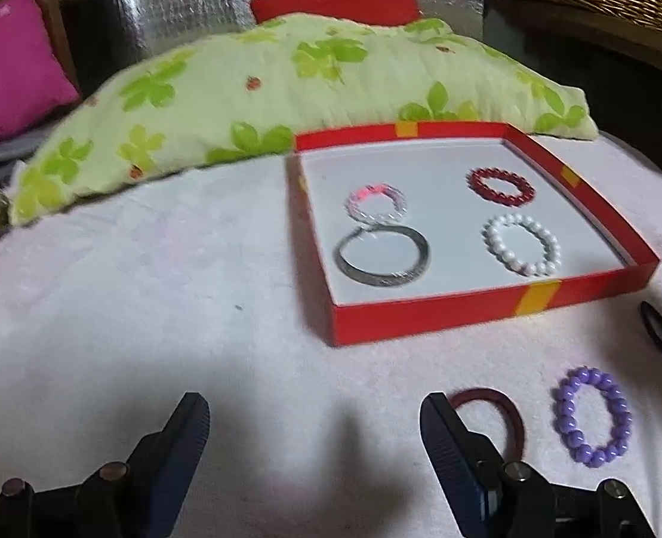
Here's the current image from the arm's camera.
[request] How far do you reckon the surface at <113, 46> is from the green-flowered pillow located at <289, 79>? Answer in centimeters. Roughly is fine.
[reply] 76 cm
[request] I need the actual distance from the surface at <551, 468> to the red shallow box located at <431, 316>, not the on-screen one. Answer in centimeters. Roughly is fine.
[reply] 11 cm
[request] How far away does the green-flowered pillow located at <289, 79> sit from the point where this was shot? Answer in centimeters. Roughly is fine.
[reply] 39 cm
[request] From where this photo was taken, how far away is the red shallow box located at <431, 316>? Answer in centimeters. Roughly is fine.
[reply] 19 cm
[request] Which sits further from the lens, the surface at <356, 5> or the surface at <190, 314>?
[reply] the surface at <356, 5>
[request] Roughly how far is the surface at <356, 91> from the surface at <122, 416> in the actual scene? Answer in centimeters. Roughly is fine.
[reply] 40 cm
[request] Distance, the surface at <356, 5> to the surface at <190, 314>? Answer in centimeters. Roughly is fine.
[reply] 88 cm
